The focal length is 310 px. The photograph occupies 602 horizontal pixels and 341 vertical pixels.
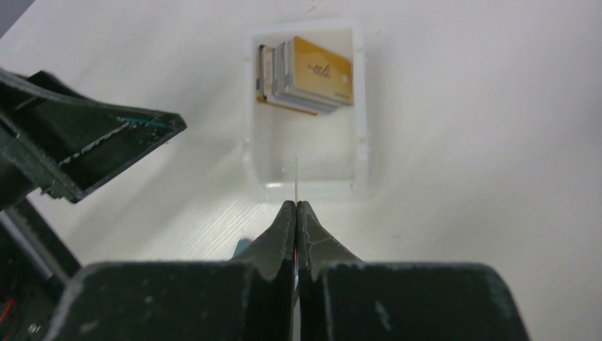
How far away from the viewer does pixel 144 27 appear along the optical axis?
41.8cm

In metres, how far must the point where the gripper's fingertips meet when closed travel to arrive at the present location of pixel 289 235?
0.051

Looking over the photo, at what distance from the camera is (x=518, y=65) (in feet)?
1.120

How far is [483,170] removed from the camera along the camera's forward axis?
13.26 inches

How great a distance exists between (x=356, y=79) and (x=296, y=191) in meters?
0.130

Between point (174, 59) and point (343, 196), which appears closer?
point (343, 196)

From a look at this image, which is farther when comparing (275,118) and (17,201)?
(275,118)

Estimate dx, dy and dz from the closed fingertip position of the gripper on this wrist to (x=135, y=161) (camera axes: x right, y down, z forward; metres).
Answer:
(-0.111, -0.024, 0.061)

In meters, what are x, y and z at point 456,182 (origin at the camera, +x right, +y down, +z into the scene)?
(0.174, 0.012, 0.340)

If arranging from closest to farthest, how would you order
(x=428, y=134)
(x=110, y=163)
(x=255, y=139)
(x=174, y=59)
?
(x=110, y=163) → (x=255, y=139) → (x=428, y=134) → (x=174, y=59)

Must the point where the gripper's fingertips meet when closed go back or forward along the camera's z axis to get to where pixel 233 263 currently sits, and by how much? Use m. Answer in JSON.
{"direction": "back", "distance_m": 0.115}

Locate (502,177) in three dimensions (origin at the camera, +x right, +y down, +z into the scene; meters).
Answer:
(0.222, 0.006, 0.333)

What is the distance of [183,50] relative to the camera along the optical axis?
0.406 m

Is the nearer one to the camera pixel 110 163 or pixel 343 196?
pixel 110 163

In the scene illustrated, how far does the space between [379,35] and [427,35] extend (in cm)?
5.6

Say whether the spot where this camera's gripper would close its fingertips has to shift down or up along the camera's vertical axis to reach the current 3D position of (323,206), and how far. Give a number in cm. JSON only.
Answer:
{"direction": "down", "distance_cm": 2.4}

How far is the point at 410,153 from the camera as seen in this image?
350 millimetres

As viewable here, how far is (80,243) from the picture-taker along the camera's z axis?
0.400 metres

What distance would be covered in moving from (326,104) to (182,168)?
198mm

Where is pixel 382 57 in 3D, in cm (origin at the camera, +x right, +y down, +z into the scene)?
(10.0, -13.6, 36.5)

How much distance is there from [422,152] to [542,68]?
0.522 feet

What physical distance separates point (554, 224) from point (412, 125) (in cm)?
18.0

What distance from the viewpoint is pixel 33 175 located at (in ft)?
0.626

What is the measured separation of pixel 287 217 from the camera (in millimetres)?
116

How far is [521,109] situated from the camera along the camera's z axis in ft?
1.105

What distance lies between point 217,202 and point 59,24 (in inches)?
14.04

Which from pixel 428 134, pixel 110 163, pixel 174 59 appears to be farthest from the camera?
pixel 174 59
